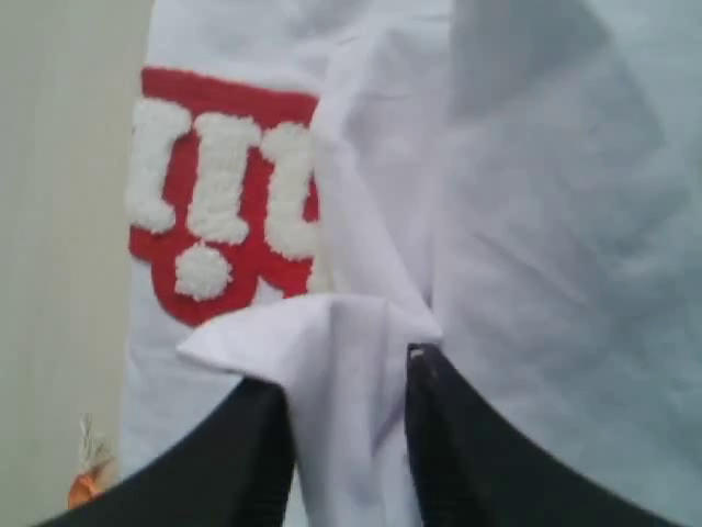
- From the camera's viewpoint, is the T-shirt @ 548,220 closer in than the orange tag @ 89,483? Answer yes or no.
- yes
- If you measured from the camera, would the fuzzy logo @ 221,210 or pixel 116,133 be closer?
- the fuzzy logo @ 221,210
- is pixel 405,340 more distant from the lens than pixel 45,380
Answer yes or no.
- no
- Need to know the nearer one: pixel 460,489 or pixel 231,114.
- pixel 460,489
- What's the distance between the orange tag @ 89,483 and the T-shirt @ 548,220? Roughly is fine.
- about 0.24 m
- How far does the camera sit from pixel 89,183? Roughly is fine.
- about 0.26 m
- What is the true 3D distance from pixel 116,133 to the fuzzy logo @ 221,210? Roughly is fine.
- about 0.10 m
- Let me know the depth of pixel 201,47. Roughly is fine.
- about 0.19 m
